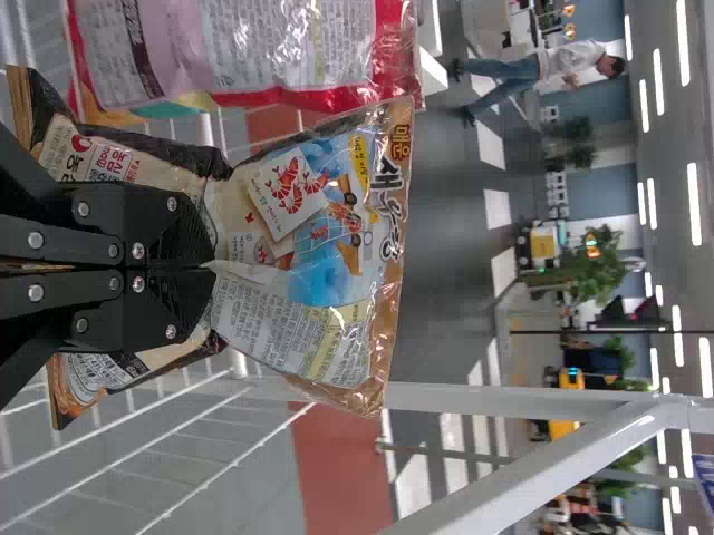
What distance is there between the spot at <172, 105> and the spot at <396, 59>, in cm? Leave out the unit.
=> 14.9
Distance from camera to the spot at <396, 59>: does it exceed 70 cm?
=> no
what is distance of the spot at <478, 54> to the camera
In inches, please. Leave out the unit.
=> 230.9
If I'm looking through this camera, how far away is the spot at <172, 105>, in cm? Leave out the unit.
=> 28.3
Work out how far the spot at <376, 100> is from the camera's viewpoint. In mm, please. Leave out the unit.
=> 296
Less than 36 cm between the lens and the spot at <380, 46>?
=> yes
